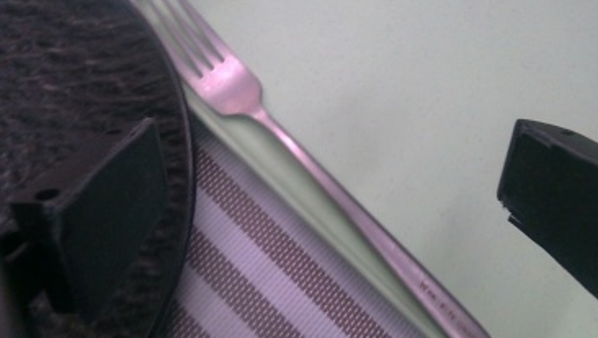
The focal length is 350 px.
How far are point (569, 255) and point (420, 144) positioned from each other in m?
0.089

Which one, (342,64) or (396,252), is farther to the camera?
(342,64)

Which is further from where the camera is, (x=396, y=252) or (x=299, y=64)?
(x=299, y=64)

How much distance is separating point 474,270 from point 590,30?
0.502 ft

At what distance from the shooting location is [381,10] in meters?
0.173

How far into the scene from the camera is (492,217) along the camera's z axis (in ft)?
0.500

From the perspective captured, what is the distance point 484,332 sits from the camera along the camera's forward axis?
13.7cm

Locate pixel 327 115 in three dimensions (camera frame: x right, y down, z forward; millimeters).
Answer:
(13, -24, 155)

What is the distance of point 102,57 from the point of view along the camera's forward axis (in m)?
0.135

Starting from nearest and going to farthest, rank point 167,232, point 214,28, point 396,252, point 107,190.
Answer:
point 107,190
point 167,232
point 396,252
point 214,28

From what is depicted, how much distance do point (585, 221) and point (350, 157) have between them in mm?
91

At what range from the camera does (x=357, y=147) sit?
153 millimetres

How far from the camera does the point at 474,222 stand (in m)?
0.151

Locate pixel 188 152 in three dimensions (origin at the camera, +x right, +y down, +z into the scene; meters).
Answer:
(-0.038, -0.006, 0.123)

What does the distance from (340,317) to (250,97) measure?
9.6cm

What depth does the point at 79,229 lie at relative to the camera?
6.4cm

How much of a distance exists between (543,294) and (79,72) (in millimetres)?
208

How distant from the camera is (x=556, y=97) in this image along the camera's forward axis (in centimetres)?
17.4

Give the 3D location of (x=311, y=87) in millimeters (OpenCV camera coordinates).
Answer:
(6, -37, 158)

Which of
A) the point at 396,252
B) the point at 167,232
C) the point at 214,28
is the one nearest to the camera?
the point at 167,232

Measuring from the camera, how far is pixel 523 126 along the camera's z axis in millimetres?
82

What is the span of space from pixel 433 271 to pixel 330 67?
0.099 meters
